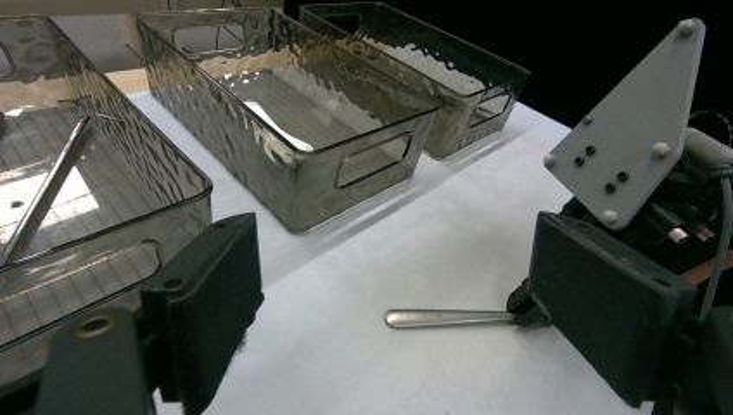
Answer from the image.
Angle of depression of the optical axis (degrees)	41
